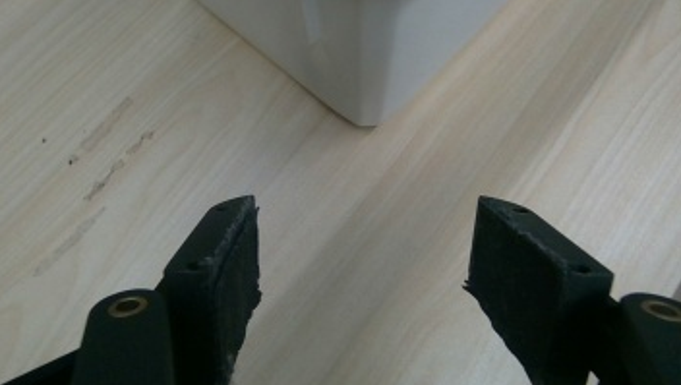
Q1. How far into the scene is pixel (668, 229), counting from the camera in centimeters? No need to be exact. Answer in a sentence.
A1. From the lens, pixel (668, 229) is about 21 centimeters away.

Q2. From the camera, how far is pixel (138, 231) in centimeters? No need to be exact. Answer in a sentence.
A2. Looking through the camera, pixel (138, 231) is about 22 centimeters away.

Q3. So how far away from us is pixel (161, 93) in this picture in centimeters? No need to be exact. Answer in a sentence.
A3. The estimated depth of pixel (161, 93) from the camera is 24 centimeters.

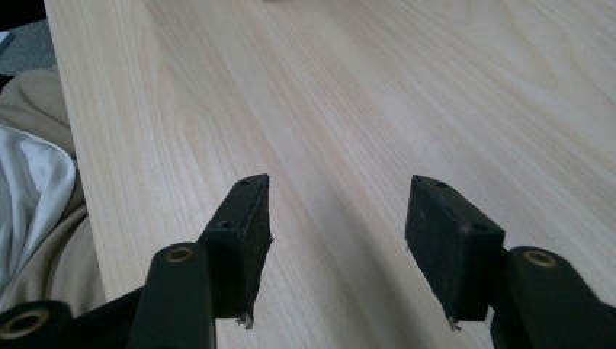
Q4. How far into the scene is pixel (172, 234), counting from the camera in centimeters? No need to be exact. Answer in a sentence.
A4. From the lens, pixel (172, 234) is about 16 centimeters away.

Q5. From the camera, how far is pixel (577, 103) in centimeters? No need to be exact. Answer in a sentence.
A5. Looking through the camera, pixel (577, 103) is about 15 centimeters away.

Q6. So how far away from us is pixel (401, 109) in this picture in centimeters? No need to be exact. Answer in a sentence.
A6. The estimated depth of pixel (401, 109) from the camera is 16 centimeters.

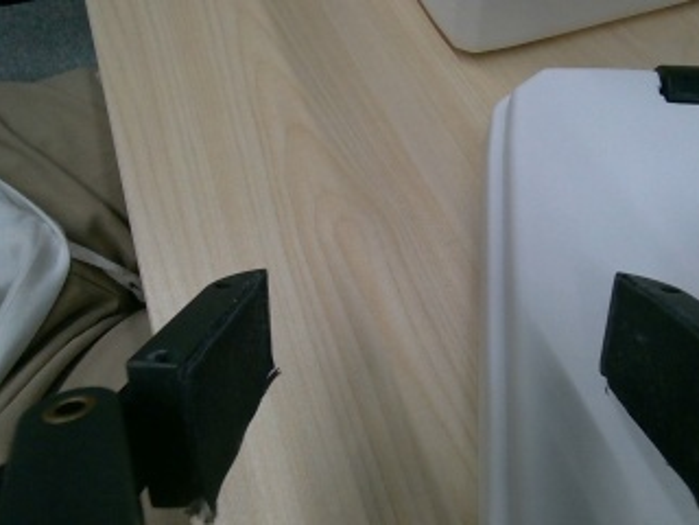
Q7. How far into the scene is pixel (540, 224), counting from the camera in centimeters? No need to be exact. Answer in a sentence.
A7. From the lens, pixel (540, 224) is about 13 centimeters away.

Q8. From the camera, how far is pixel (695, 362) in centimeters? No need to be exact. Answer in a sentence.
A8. Looking through the camera, pixel (695, 362) is about 7 centimeters away.

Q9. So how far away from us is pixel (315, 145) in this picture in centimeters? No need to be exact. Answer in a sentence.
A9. The estimated depth of pixel (315, 145) from the camera is 19 centimeters.

